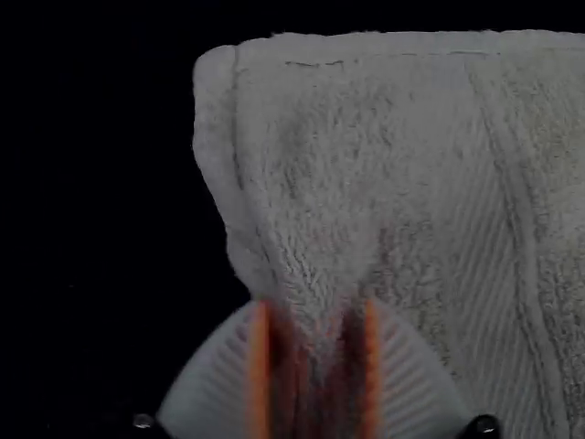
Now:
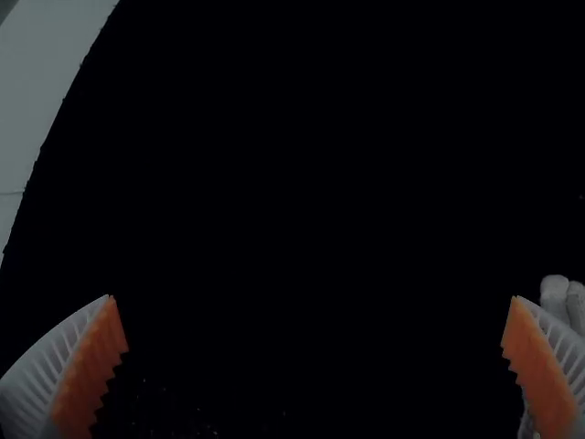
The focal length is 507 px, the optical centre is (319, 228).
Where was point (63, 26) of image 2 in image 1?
out of view
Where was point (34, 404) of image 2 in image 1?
on the gripper
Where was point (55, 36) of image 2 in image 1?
out of view
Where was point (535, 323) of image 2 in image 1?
on the gripper
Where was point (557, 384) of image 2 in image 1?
on the gripper
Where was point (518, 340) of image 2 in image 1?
on the gripper
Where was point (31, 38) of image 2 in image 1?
out of view
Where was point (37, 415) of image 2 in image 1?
on the gripper
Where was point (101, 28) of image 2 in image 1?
out of view
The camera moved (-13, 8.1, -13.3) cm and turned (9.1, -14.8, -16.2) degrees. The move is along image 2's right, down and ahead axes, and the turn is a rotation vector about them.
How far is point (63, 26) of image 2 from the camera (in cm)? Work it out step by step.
In image 1: out of view, so can't triangulate
Depth by eye ≈ 37.7 cm
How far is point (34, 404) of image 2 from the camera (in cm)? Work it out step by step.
In image 1: it moves with the camera, so can't triangulate
Depth by eye ≈ 6.9 cm
